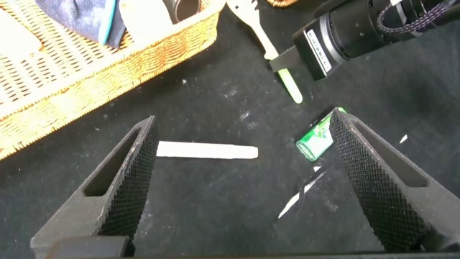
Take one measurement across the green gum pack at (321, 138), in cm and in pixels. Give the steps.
Physical size ≈ 3.1 cm
Edge pixels: (312, 128), (329, 146)
Apparent size = sqrt((329 - 312)^2 + (146 - 128)^2) = 25 px
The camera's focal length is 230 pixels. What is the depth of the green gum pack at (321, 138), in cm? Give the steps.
Distance from the camera = focal length * physical size / apparent size = 230 * 3.1 / 25 = 28.5 cm
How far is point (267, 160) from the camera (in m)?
0.287
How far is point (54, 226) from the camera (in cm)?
6.5
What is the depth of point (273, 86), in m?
0.322
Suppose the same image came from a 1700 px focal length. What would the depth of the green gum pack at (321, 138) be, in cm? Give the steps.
Distance from the camera = focal length * physical size / apparent size = 1700 * 3.1 / 25 = 210.8 cm
